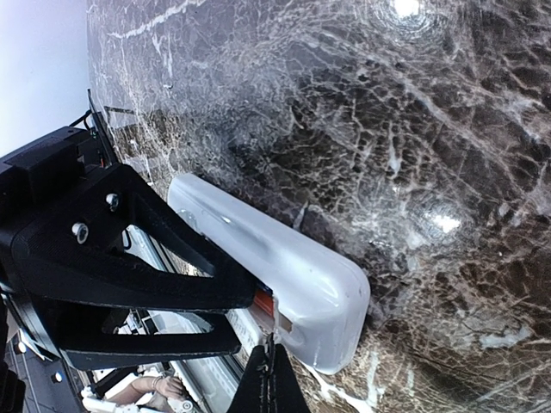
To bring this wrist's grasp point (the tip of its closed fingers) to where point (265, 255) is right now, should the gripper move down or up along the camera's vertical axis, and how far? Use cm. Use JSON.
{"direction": "up", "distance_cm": 3.5}

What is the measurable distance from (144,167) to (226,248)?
0.644ft

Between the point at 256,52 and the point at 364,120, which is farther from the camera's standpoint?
the point at 256,52

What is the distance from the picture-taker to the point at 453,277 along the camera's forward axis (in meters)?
0.064

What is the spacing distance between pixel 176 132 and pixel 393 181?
144 mm

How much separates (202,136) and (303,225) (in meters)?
0.077

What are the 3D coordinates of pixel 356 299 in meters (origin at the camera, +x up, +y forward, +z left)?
(-0.028, 0.083, -0.027)

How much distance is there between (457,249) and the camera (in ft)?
0.201

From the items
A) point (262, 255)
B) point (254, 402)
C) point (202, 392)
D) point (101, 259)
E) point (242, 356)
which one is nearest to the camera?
point (254, 402)

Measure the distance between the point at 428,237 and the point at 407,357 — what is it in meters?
0.046

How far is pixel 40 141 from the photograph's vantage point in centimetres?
9.7

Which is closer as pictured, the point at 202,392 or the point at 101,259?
the point at 101,259

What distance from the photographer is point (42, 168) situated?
9.0cm

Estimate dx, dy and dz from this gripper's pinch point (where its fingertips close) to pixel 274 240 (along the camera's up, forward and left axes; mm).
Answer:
(40, 8, -2)

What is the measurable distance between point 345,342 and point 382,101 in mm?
75

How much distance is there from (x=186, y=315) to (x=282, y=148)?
0.280 ft

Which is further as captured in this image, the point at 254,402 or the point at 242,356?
the point at 242,356

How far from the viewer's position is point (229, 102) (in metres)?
0.120

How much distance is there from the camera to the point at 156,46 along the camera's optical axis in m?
0.168

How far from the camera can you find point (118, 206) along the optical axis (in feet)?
0.354

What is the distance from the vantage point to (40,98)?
0.494 metres

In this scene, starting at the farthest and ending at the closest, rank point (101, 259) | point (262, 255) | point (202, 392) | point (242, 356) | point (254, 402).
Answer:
1. point (202, 392)
2. point (242, 356)
3. point (262, 255)
4. point (101, 259)
5. point (254, 402)

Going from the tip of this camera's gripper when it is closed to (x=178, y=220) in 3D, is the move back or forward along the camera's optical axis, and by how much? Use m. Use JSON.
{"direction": "forward", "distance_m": 0.020}

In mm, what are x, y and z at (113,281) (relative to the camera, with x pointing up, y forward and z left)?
(-23, 79, 47)

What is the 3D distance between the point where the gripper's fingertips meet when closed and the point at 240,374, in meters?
0.183

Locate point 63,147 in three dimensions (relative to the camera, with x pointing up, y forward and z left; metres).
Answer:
(0.024, 0.099, 0.083)

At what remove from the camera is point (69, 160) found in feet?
0.340
